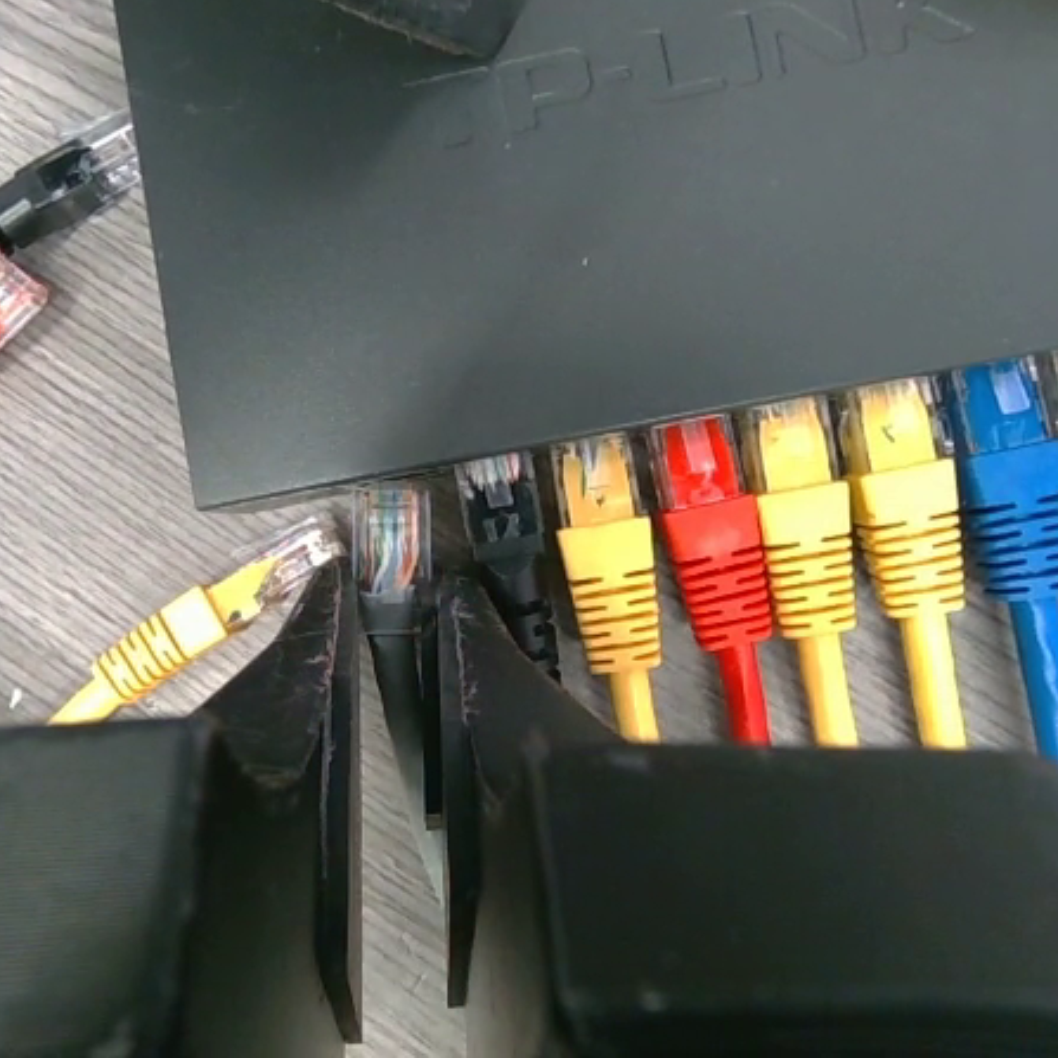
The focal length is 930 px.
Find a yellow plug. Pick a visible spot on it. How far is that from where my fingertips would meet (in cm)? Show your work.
Where the fingertips would meet: at (407, 601), depth ≈ 14.9 cm
Yellow plug: at (902, 476), depth ≈ 13.1 cm
Ahead = object depth - fingertip depth = 13.1 - 14.9 = -1.8 cm
Right of the fingertips ≈ 7.1 cm
Down from the fingertips ≈ -2.0 cm
Straight-line distance = √(ahead² + right² + down²) = √((-1.8)² + 7.1² + (-2.0)²) = 7.6 cm
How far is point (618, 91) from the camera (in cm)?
12.8
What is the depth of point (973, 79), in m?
0.12
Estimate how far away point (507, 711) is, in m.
0.09
